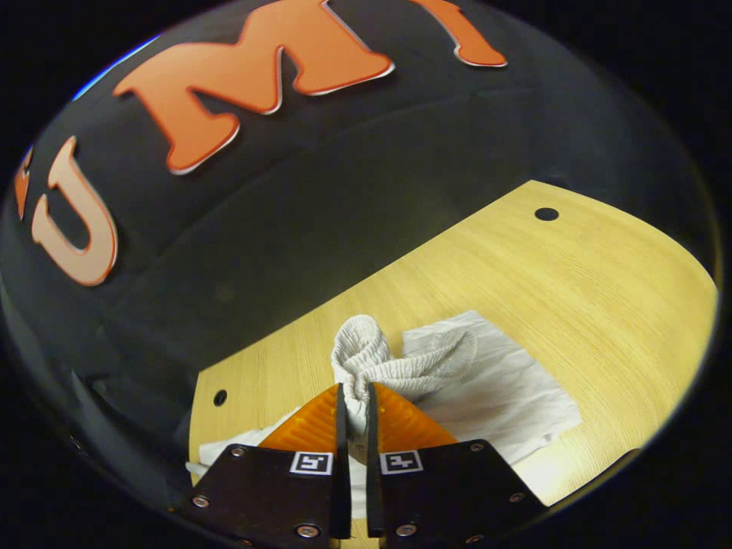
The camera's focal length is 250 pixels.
Prompt: What margin of depth does the spot at pixel column 235, row 288 have over the table located at column 549, row 267?
Response: 133 mm.

Prompt: What is the distance between the camera and the spot at pixel column 179, row 343?
Response: 470 mm.

Prompt: Identify whichever of the spot at pixel column 508, row 277 and the spot at pixel column 239, row 165 lies farther from the camera.
Response: The spot at pixel column 508, row 277.

Prompt: How much distance separates the camera from the spot at pixel column 369, row 284?
Response: 561 mm.

Prompt: The spot at pixel column 474, row 232 — depth?
Response: 530 mm.

Prompt: Quick sanity check: the spot at pixel column 258, row 325 more than 900 mm out from the camera? Reply YES or NO.
Response: NO.

